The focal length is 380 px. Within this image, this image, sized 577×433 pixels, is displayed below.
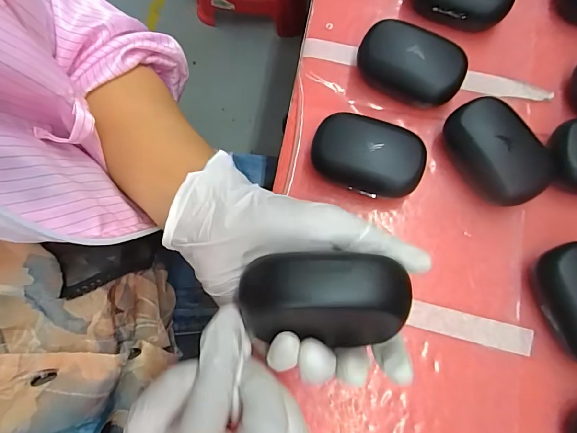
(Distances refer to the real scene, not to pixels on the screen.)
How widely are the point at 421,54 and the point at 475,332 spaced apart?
215 mm

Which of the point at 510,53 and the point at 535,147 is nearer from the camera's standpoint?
the point at 535,147

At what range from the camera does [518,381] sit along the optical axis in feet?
0.90

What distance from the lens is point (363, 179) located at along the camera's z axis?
0.28 metres

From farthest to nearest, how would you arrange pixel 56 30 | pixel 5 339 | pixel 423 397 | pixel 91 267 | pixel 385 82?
pixel 385 82
pixel 423 397
pixel 56 30
pixel 91 267
pixel 5 339

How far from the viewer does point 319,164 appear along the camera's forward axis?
292 mm

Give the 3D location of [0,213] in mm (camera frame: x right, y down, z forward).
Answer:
(-102, -1, 134)

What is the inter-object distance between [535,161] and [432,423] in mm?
205

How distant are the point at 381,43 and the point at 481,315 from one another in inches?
8.81

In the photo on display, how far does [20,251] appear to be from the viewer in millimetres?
171

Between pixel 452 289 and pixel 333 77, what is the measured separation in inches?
8.03

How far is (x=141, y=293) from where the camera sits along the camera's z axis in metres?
0.26

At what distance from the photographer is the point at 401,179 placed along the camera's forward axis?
0.28m

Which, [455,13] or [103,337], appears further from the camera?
[455,13]

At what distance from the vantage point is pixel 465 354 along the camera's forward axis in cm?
28.0

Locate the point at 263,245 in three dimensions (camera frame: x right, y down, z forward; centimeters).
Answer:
(-1.3, 1.5, 20.0)

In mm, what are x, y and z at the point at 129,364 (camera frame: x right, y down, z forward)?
(-104, 96, 247)

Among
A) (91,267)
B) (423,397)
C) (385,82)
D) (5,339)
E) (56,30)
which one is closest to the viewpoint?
(5,339)

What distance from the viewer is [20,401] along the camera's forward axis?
0.590 feet

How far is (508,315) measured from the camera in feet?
0.93

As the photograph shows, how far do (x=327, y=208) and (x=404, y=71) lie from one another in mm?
162

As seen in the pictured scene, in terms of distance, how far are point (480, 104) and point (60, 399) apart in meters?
0.33

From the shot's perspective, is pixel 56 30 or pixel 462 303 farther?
pixel 462 303
